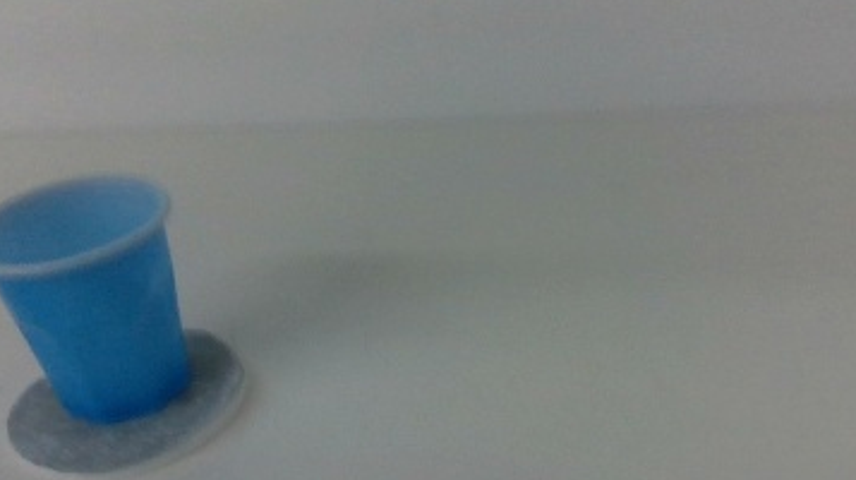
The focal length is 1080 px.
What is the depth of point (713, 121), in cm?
60.8
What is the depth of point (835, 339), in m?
0.413
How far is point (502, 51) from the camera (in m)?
0.611
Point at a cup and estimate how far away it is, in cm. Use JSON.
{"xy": [68, 248], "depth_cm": 39.0}
